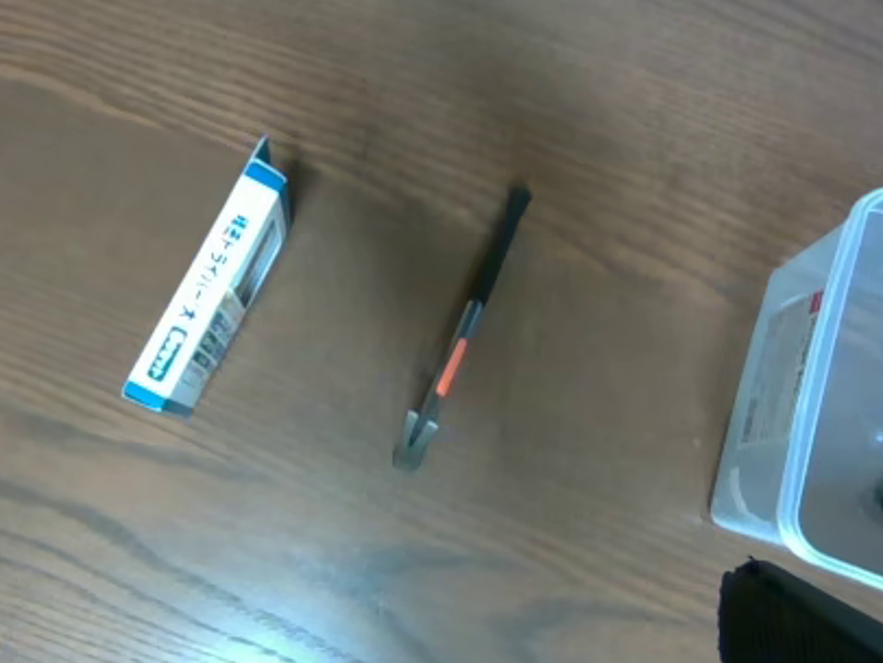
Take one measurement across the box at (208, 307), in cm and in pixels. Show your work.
Physical span: about 13.2 cm
Edge pixels: (152, 408), (282, 176)
Span in pixels = sqrt((282 - 152)^2 + (408 - 176)^2) = 266 px
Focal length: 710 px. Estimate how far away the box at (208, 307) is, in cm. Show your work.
Depth = focal length * physical span / span in pixels = 710 * 13.2 / 266 = 35.2 cm
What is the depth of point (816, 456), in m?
0.407
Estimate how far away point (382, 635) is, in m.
0.390
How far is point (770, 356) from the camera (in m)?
0.383
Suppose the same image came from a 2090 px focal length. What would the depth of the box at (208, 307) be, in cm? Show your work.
Depth = focal length * physical span / span in pixels = 2090 * 13.2 / 266 = 103.7 cm
